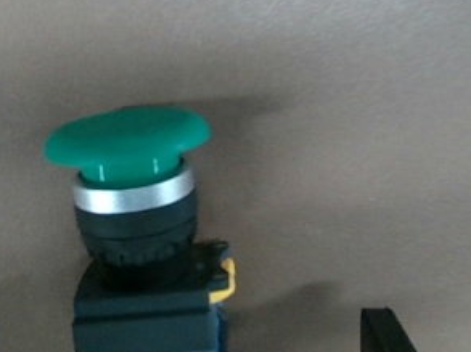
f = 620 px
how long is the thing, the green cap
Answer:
4.0 centimeters or so.
